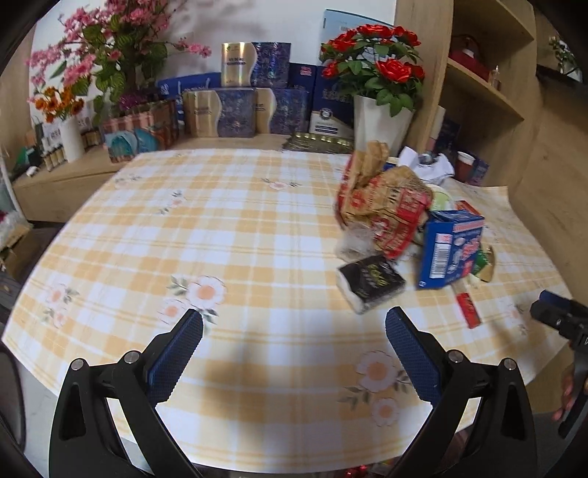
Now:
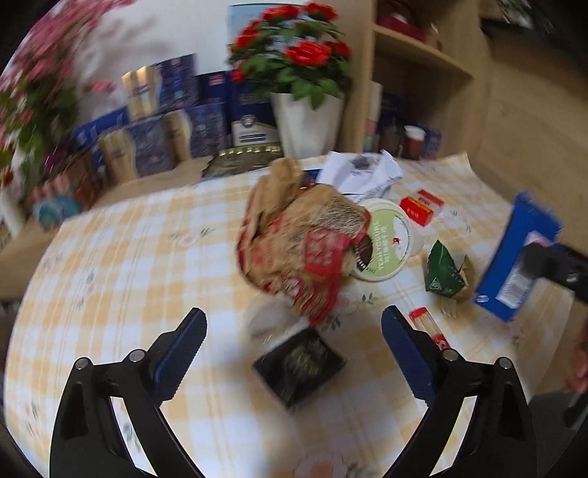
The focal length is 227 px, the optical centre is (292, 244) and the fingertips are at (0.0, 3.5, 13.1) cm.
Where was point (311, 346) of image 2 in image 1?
[382, 267]
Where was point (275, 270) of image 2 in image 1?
[369, 212]
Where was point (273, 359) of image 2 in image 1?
[355, 267]
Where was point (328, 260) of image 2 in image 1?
[414, 209]
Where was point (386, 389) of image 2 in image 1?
[427, 318]
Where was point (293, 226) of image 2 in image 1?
[385, 184]
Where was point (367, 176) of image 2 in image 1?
[429, 169]
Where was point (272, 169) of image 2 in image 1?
[369, 146]
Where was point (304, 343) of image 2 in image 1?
[377, 264]
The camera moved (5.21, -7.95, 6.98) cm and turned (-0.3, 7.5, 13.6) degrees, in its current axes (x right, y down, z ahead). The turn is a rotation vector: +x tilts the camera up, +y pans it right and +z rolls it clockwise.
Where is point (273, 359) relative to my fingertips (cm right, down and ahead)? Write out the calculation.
Match in image 1: (355, 267)
Lens distortion: too large to triangulate
Depth ≈ 16.0 cm
Right of the camera ≈ -1.5 cm
Down from the camera ≈ 8.9 cm
From the fingertips = (right, down, depth) - fingertips = (-1.5, 8.9, 16.0) - (0.0, 3.5, 13.1) = (-1.5, 5.4, 2.9) cm
If I closed now, would that point be between the fingertips? no
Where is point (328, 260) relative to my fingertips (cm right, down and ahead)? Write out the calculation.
Match in image 1: (414, 209)
Lens distortion: too large to triangulate
Depth ≈ 15.8 cm
Right of the camera = (x - centre x) · depth / focal length = (328 - 292) · 15.8 / 227 = 2.5 cm
Down from the camera = (y - centre y) · depth / focal length = (260 - 244) · 15.8 / 227 = 1.1 cm
From the fingertips = (right, down, depth) - fingertips = (2.5, 1.1, 15.8) - (0.0, 3.5, 13.1) = (2.5, -2.4, 2.7) cm
If I closed now, would that point be between the fingertips? no
